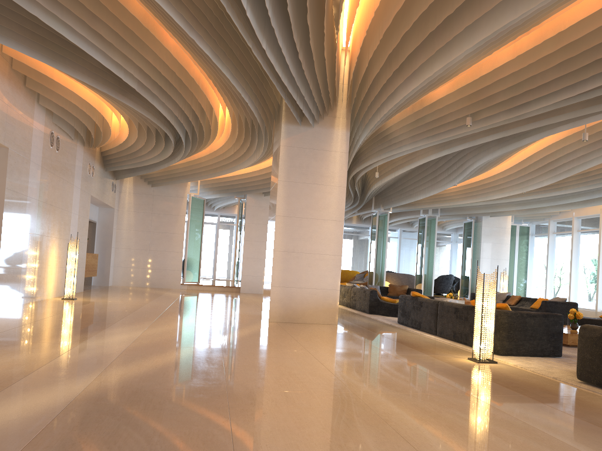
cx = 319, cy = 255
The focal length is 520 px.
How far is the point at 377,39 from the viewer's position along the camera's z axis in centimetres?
657

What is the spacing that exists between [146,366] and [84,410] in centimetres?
143

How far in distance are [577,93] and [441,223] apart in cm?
1976

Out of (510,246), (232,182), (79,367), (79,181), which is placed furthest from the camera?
(510,246)

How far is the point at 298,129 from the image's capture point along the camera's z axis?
30.5ft

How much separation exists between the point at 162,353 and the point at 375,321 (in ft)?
19.5

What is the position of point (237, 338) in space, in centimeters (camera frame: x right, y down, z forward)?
(-106, 108, 679)

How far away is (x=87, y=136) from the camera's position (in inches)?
521

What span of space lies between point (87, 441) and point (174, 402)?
865 mm

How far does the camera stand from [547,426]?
351 cm

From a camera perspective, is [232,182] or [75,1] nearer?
[75,1]

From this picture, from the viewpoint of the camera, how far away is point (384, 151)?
11253 millimetres

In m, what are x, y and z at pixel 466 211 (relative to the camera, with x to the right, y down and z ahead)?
(5.63, -1.68, 19.92)

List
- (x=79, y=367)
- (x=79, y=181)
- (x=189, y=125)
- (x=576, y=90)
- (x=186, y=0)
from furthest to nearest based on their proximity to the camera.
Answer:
1. (x=79, y=181)
2. (x=189, y=125)
3. (x=576, y=90)
4. (x=186, y=0)
5. (x=79, y=367)

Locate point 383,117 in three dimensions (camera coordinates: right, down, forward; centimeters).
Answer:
(109, -234, 883)

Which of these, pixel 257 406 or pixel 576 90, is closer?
pixel 257 406

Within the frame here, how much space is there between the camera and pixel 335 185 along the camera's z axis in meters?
9.43

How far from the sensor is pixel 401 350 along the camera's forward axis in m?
6.62

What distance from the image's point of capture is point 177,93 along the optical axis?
890 cm

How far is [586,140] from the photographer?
29.8ft

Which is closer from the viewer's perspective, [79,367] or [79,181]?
[79,367]

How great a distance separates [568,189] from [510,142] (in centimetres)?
534

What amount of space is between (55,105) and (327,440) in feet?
31.6
